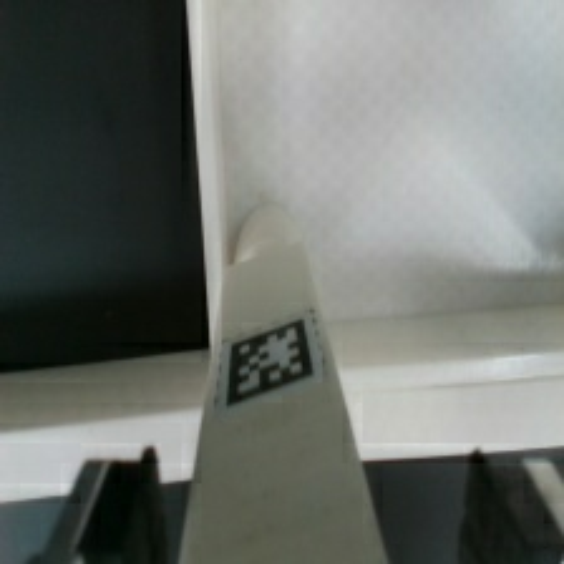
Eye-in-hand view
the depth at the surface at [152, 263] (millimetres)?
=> 187 mm
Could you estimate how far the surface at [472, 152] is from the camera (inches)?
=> 7.1 in
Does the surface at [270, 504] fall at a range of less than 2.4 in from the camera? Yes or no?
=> no
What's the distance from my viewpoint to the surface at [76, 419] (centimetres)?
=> 17.5 cm
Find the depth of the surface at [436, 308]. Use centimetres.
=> 19.7 cm
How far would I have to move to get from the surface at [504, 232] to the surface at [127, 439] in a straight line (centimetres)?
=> 18.2 cm
